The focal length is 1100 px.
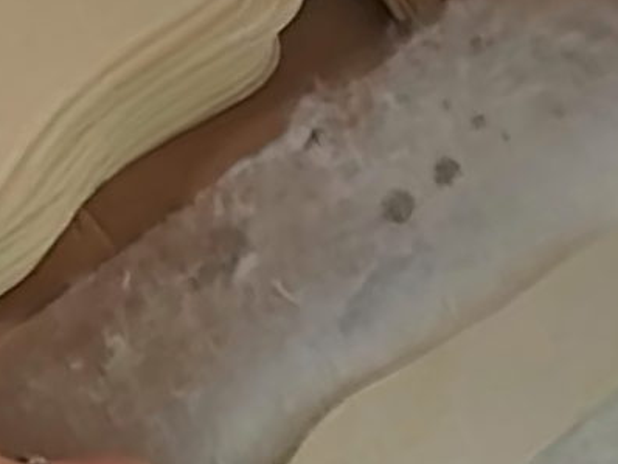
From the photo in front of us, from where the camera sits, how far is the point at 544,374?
1.808 feet

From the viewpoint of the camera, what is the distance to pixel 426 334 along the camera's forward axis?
557 mm

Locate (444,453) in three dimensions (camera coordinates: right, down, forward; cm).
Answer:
(6.6, 10.8, 54.1)

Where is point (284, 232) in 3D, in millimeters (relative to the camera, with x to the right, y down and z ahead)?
(-13, 0, 567)

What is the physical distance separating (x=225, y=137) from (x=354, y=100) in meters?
0.073

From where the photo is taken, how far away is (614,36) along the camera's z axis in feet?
1.959

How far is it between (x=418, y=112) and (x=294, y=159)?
7.0cm

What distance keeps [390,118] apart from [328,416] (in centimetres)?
15.9

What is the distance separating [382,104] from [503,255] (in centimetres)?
10.1

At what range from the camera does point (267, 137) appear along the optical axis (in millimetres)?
591

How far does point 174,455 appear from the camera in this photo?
1.761 feet

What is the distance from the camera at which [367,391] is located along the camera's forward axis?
21.59 inches

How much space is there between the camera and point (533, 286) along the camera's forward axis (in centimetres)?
56.0

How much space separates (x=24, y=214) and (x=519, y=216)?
25.0 cm

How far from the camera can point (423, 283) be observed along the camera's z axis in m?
0.565

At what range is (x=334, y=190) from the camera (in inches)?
22.58

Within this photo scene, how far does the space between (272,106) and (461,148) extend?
0.345ft

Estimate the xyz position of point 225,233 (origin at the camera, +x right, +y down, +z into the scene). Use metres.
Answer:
(-0.043, 0.001, 0.568)

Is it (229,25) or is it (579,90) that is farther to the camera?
(579,90)

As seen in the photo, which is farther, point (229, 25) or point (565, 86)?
point (565, 86)
